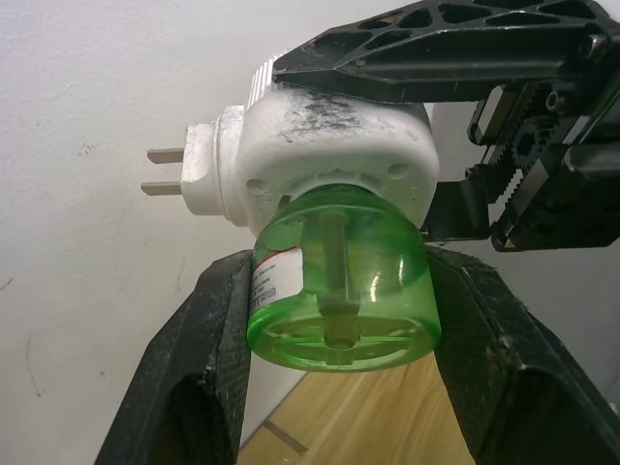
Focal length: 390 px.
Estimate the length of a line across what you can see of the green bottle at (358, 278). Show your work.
Real size ≈ 3.7 cm
Edge pixels: (252, 278), (430, 278)
Size in pixels = 430 - 252 = 178 px
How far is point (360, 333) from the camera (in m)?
0.075
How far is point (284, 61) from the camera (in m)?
0.090
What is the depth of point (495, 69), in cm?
8.2
